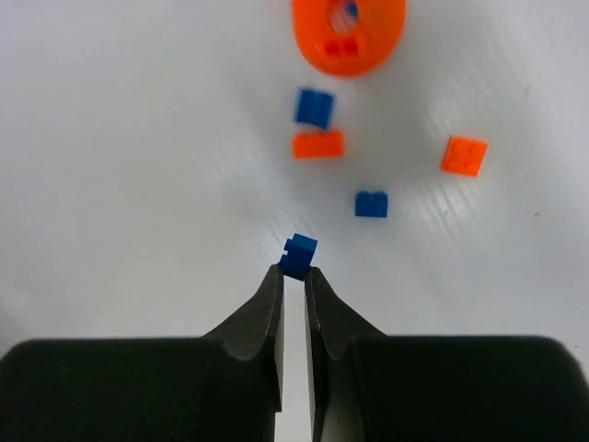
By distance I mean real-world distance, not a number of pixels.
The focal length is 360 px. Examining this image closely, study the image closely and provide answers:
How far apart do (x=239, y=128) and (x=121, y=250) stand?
0.378 feet

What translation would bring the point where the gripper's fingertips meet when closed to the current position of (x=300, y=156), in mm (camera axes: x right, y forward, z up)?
(2, 26, 55)

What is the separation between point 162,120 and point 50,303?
17.4 cm

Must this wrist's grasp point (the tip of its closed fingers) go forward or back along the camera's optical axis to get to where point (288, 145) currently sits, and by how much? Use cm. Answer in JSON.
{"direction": "forward", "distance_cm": 3.2}

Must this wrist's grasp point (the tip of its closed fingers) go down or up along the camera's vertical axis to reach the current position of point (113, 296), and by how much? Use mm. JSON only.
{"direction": "down", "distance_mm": 27}

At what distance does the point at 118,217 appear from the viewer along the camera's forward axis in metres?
0.220

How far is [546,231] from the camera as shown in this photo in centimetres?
17.0

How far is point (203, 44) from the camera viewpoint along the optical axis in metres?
0.171

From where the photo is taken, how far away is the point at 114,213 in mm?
219

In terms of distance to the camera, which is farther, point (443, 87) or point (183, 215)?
point (183, 215)

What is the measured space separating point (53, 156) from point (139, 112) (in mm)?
68

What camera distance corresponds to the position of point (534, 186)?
0.164m

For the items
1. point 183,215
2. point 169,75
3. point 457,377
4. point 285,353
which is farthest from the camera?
point 285,353

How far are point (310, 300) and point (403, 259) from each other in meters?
0.091

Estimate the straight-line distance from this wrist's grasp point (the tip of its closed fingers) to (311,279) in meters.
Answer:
0.019

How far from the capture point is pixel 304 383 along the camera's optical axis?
23.9 cm

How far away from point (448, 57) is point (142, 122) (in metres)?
0.154

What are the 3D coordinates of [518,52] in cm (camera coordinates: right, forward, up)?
(8.9, 14.6, 7.0)

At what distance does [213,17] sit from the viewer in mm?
165

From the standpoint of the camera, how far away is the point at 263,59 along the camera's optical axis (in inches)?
6.59

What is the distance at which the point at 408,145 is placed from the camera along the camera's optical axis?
0.553 ft

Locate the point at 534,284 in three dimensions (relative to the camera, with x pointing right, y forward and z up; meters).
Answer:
(0.118, 0.181, -0.030)

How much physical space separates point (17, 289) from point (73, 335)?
0.052m

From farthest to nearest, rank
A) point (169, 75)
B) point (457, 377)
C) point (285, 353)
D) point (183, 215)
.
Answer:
point (285, 353) > point (183, 215) > point (169, 75) > point (457, 377)

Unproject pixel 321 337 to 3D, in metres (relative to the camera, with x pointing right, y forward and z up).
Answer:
(0.005, 0.081, -0.025)

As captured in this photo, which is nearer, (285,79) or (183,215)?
(285,79)

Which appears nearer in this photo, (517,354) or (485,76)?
(517,354)
